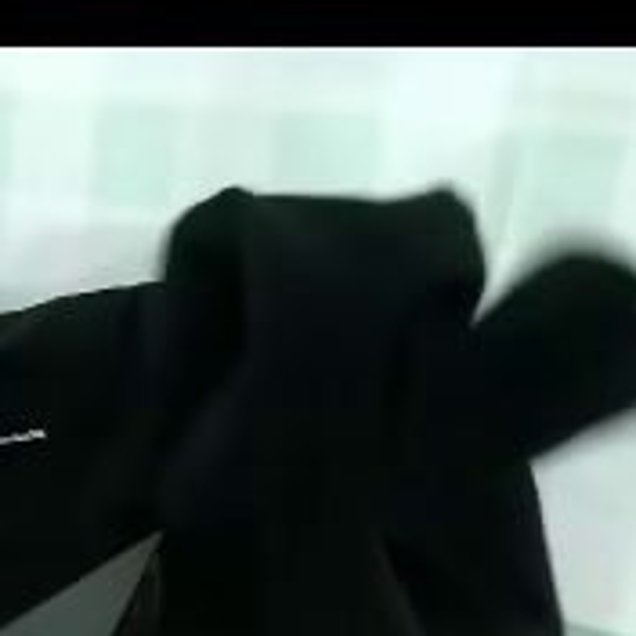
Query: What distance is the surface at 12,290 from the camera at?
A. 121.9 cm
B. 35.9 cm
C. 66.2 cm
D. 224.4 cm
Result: B. 35.9 cm
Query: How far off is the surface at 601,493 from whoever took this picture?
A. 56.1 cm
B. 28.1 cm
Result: B. 28.1 cm
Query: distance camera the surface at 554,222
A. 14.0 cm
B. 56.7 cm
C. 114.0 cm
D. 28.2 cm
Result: D. 28.2 cm
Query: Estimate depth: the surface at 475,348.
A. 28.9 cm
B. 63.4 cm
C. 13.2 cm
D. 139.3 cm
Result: A. 28.9 cm
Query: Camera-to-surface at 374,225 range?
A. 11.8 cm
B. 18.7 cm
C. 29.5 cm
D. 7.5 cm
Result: C. 29.5 cm
